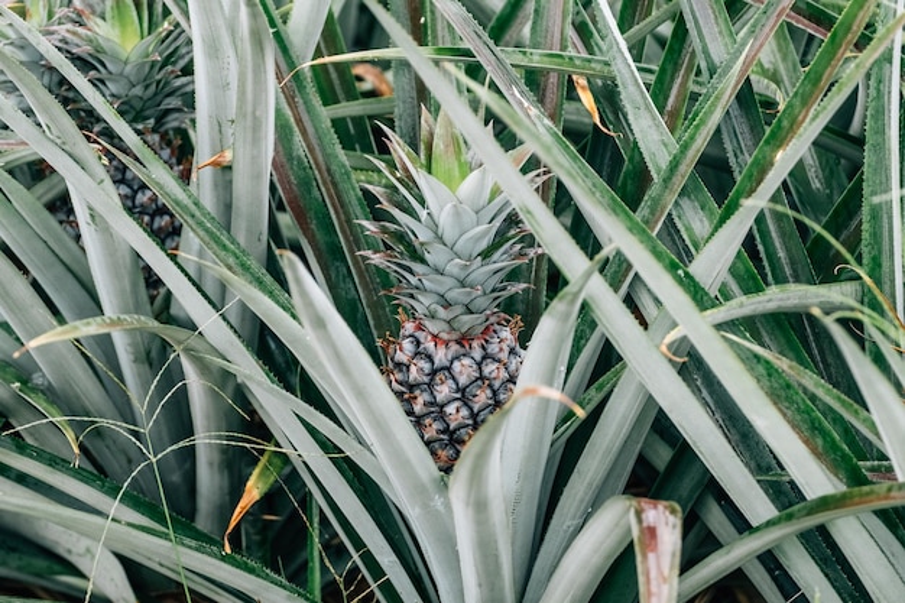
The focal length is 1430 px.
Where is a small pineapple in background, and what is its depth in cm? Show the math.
Position in the image: (448, 285)
Opposite edges: (440, 114), (451, 467)
Apparent span = sqrt((451 - 440)^2 + (467 - 114)^2) = 353 px
True span ≈ 25.0 cm
Depth = focal length * true span / apparent span = 1430 * 25.0 / 353 = 101.3 cm
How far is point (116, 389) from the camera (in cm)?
117.4
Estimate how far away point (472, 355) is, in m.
1.031
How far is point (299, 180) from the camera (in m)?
1.122
